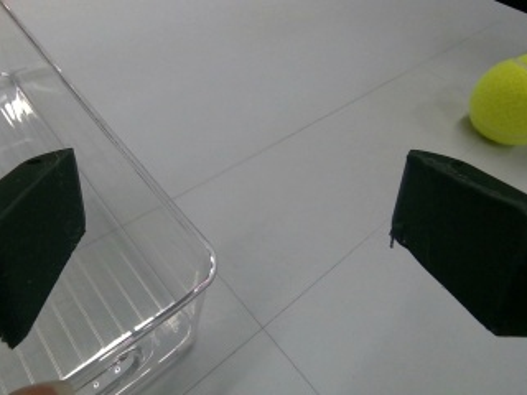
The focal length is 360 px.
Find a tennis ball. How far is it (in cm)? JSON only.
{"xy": [521, 97], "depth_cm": 24.9}
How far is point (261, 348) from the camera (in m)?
0.17
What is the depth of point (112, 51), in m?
0.31
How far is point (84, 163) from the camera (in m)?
0.23
